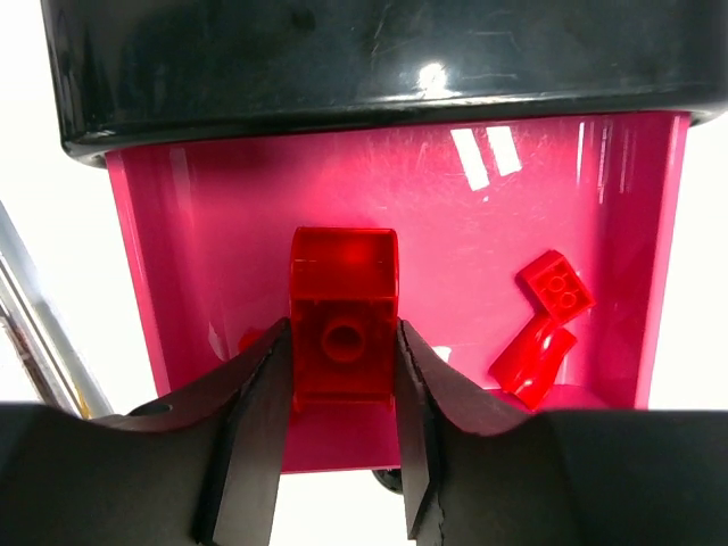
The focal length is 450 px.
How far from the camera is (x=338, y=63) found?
0.341 ft

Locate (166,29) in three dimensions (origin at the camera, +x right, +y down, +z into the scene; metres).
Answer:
(-0.046, -0.059, 0.104)

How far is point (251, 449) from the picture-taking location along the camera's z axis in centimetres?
7.1

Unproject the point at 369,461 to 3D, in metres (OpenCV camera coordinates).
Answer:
(0.002, 0.061, 0.149)

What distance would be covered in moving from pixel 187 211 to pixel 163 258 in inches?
0.78

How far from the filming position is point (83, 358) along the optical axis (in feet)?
1.00

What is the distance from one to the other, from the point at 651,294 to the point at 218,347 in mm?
155

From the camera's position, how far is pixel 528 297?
17.1 centimetres

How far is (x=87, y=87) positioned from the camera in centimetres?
10.9

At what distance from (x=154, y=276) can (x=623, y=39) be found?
0.15 meters

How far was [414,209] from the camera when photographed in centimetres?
16.1

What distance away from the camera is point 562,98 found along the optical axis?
105mm

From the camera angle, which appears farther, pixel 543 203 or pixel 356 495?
pixel 356 495

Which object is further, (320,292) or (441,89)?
(320,292)

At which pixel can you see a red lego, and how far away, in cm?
[344,331], 13.3 cm

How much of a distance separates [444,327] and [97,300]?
0.807 feet

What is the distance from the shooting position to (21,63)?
27.9 centimetres

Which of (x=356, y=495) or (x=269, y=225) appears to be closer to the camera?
(x=269, y=225)
